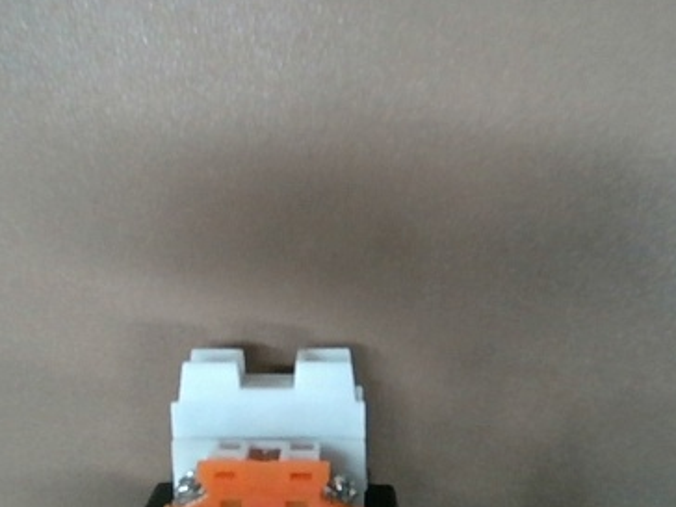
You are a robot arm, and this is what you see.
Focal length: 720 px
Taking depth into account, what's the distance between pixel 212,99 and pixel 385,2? 1.6 inches
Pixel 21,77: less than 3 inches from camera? no
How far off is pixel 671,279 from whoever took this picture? 6.1 inches
